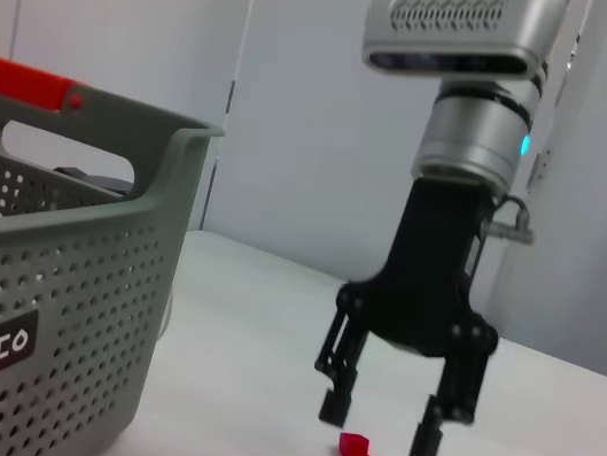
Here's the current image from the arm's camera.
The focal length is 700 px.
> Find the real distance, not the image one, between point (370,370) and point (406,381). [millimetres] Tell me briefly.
It's about 34 mm.
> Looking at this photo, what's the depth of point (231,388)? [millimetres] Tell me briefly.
The depth is 525 mm.
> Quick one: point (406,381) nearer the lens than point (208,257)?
Yes
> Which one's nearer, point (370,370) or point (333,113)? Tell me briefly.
Closer: point (370,370)
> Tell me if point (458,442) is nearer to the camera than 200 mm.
No
